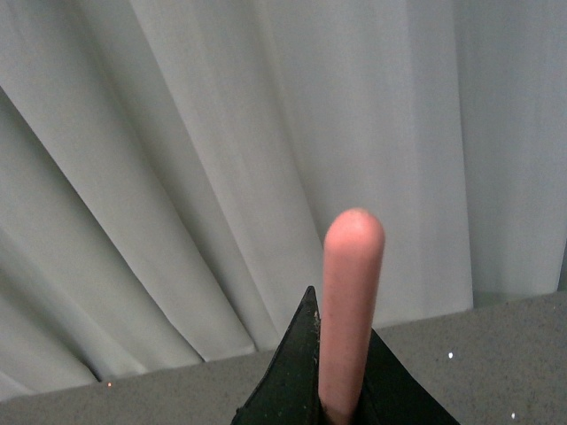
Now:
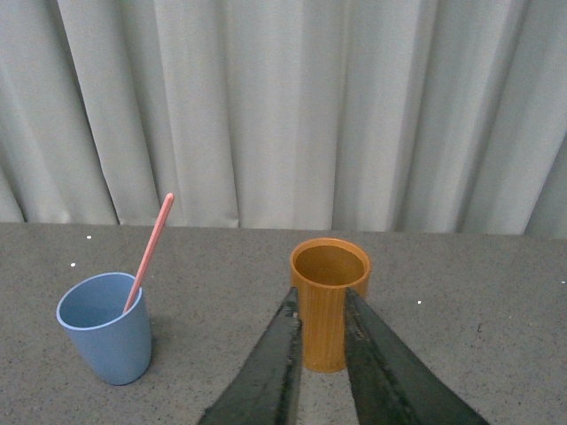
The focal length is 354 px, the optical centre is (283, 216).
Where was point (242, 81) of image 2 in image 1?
[320, 165]
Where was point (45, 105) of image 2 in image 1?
[78, 271]
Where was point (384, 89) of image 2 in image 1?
[538, 117]
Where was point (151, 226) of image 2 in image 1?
[243, 355]
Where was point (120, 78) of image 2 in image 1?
[160, 216]
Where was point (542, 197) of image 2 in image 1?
out of view
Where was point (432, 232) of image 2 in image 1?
out of view
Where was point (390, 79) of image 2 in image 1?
[549, 101]
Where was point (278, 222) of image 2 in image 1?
[403, 314]
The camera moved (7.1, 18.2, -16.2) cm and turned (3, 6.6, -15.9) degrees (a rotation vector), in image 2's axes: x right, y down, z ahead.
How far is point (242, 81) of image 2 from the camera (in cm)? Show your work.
Match in image 1: (320, 165)
Lens distortion: small
With the camera's turn undone = (320, 165) rotated by (-3, -6.6, 15.9) degrees = (289, 190)
Shift in y = 190 - 81 = 109 px
Pixels from centre = 190 - 216 = -26 px
Depth = (focal length * move down - pixels from centre * move ahead) / shift = (354 * 18.2 - (-26) * (-16.2)) / 109 = (6442.8 - 421.2) / 109 = 6021.6 / 109 = 55.2 cm
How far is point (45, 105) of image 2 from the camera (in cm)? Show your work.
Match in image 1: (78, 271)
Lens distortion: small
With the camera's turn undone = (78, 271) rotated by (-3, -6.6, 15.9) degrees = (8, 226)
Shift in y = 226 - 105 = 121 px
Pixels from centre = 226 - 216 = 10 px
Depth = (focal length * move down - pixels from centre * move ahead) / shift = (354 * 18.2 - 10 * (-16.2)) / 121 = (6442.8 - (-162)) / 121 = 6604.8 / 121 = 54.6 cm
